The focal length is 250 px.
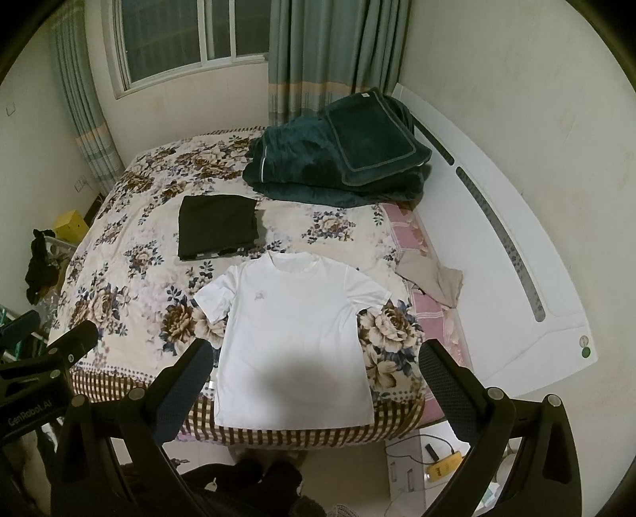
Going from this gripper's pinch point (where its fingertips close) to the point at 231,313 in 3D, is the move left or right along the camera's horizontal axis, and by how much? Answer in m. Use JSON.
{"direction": "left", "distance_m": 0.262}

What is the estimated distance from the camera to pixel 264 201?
105.3cm

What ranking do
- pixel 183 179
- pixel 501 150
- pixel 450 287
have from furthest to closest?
pixel 183 179, pixel 450 287, pixel 501 150

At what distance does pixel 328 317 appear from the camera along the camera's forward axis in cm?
75.9

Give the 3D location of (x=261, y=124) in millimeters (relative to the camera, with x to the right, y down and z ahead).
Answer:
(-407, -1108, 1646)

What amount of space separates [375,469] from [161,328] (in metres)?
1.082

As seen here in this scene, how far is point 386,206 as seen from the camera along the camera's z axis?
42.89 inches

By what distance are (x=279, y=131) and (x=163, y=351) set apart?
1.067 metres

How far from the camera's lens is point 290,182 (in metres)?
1.047

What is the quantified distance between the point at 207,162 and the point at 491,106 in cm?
142.1

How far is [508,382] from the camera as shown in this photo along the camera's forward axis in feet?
1.710

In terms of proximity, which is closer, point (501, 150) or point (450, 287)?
point (501, 150)

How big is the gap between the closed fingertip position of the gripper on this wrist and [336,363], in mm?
599

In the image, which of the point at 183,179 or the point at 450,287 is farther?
the point at 183,179

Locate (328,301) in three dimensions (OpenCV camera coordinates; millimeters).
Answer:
(45, 103, 794)

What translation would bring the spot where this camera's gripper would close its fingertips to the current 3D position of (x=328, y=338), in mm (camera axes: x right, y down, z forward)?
(42, 168, 592)

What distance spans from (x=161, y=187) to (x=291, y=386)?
46.38 inches

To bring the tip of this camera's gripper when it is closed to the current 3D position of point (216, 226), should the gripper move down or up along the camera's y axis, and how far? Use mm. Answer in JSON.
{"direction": "up", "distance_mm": 188}

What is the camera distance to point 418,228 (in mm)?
1060

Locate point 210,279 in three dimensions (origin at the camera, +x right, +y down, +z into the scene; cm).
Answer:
(-36.5, 3.6, 81.8)

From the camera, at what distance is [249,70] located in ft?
4.194

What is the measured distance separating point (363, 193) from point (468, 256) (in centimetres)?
52.2

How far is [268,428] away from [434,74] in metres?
1.646

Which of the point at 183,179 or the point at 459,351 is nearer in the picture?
the point at 459,351

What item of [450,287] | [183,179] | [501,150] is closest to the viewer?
[501,150]

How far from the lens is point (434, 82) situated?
0.893 metres

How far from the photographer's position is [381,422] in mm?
601
